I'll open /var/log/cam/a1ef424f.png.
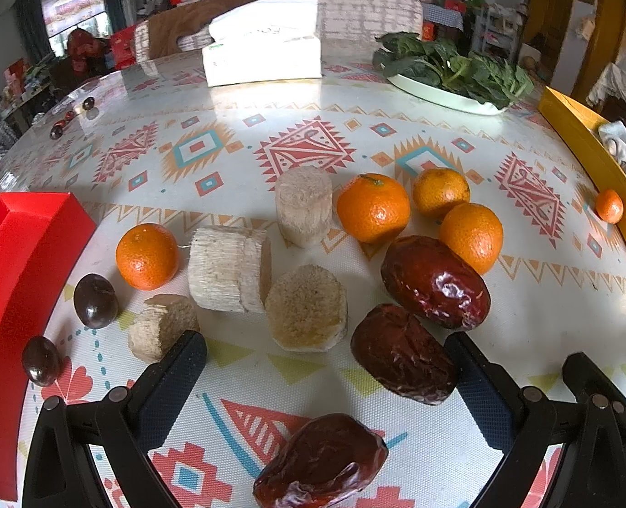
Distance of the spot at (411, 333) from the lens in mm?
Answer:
89
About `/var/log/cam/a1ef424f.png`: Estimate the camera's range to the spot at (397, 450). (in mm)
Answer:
86
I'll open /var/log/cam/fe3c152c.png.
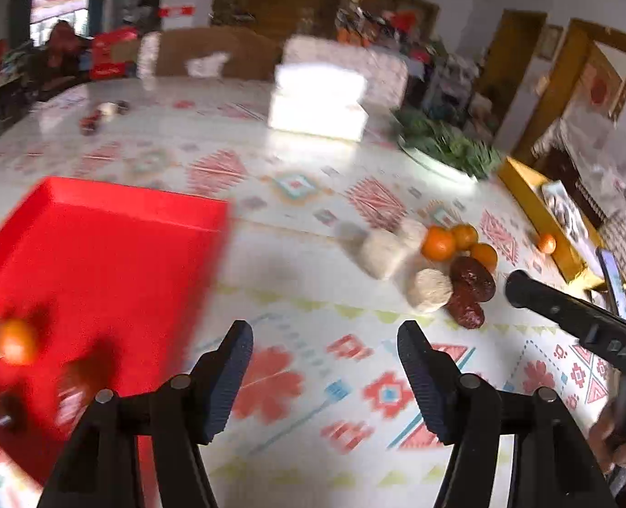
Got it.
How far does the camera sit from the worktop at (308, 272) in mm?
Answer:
219
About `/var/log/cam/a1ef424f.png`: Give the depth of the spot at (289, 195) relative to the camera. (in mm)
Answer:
125
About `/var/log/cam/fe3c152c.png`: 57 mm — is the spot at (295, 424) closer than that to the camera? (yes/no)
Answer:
No
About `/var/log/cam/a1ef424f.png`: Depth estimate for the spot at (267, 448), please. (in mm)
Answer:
89
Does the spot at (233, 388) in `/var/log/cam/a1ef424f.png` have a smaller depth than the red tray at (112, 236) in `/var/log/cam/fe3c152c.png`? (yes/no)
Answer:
Yes
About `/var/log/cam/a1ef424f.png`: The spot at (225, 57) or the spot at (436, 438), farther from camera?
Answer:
spot at (225, 57)
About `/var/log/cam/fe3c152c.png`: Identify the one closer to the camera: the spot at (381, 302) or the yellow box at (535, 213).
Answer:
spot at (381, 302)
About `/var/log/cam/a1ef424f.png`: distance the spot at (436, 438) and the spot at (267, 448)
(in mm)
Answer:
67
